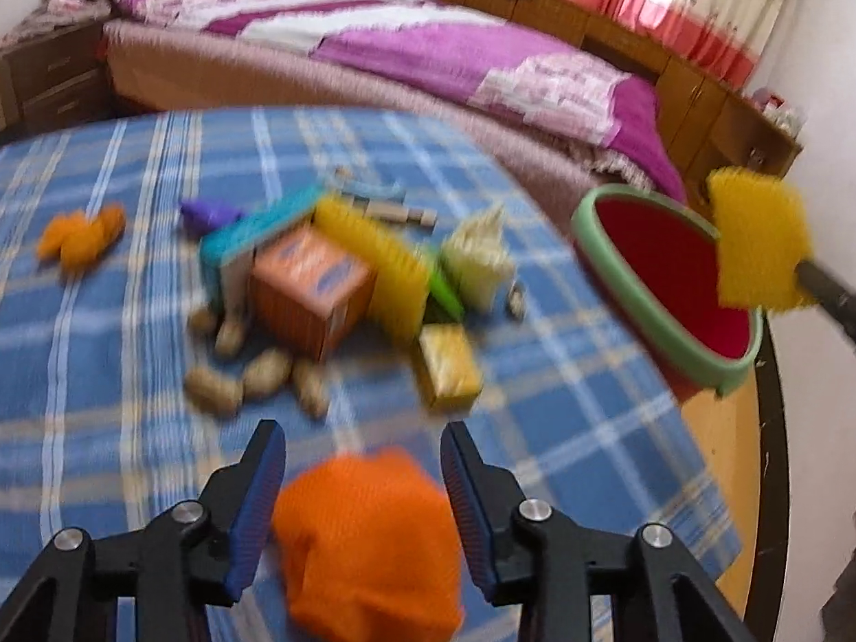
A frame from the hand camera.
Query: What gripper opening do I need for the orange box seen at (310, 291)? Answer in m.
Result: 0.062 m.
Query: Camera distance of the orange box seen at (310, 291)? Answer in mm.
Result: 199 mm.
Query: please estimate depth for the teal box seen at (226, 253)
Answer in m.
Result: 0.200 m.
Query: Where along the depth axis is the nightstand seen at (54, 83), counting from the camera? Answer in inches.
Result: 41.5 in.
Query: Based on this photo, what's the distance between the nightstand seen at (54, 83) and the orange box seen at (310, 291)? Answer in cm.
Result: 167.3 cm.
